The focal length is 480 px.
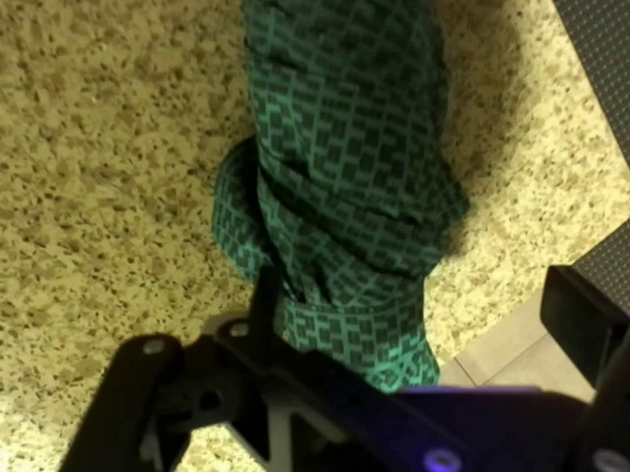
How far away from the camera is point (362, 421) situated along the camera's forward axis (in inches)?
3.12

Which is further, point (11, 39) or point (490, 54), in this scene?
point (490, 54)

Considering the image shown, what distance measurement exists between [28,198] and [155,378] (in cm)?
12.3

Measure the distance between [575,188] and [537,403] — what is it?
0.559 ft

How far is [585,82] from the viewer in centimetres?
21.6

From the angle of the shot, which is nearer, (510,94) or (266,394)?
(266,394)

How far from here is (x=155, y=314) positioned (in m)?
0.207

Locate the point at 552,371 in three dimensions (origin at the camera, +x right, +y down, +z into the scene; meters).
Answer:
(0.702, 0.400, 1.403)

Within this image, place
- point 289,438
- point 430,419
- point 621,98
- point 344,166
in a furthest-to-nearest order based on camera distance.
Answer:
point 621,98 → point 344,166 → point 289,438 → point 430,419

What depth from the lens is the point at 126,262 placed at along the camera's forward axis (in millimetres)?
199

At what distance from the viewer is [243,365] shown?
10.4 cm

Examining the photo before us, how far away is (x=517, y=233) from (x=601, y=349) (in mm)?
113

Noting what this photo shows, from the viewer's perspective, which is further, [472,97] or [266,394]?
[472,97]

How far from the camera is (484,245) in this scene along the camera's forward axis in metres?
0.230

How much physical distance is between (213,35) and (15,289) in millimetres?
126

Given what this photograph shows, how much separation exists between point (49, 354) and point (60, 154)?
0.084 meters

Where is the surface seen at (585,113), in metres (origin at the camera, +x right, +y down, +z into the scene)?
(0.125, -0.057, 0.220)

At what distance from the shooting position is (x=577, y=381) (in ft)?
4.707

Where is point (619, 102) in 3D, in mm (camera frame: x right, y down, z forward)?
(752, -331, 1173)

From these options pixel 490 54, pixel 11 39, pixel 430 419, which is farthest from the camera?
pixel 490 54

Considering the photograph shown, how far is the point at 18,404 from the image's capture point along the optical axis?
207mm

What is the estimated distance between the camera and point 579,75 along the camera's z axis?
214mm

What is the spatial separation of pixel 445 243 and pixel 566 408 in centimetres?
8.1
